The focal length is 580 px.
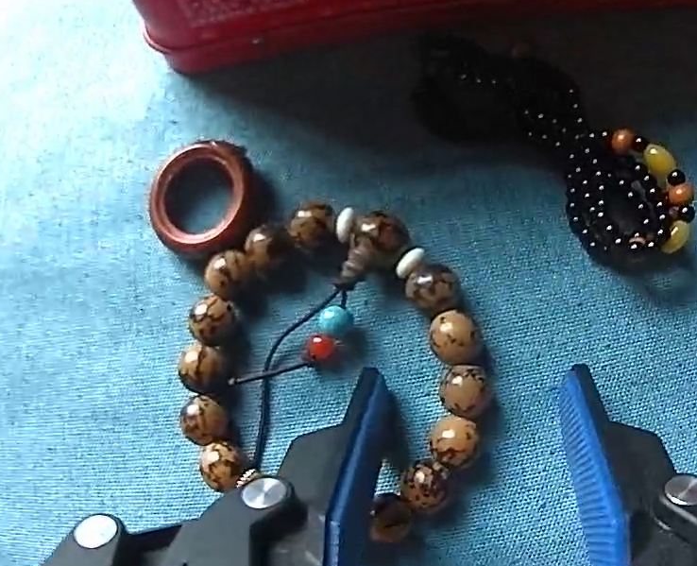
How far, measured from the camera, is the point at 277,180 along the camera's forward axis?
0.475 ft

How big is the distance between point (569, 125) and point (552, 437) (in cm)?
7.3

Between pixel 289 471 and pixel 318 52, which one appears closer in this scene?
pixel 289 471

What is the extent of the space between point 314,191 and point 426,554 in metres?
0.090

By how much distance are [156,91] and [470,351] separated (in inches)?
4.50

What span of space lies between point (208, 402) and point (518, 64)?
0.110 metres

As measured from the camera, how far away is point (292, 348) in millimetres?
136

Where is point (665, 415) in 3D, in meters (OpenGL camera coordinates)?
(0.072, -0.032, -0.118)

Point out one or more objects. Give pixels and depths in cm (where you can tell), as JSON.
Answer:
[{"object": "blue-clothed table", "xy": [5, 120], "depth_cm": 16.5}, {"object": "wooden bead bracelet", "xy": [335, 347]}]

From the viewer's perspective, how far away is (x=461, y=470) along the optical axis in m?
0.122

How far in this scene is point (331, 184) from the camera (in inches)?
5.61

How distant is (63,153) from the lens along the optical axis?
6.19 inches

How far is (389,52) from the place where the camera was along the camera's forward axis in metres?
0.149

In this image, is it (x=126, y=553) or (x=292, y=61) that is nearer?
(x=126, y=553)

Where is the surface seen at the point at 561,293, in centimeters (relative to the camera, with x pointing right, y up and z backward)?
(4.9, -0.3, -12.8)

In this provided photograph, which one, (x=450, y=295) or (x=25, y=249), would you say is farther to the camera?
(x=25, y=249)

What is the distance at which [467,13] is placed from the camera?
14.2 cm

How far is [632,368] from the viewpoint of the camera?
0.122m
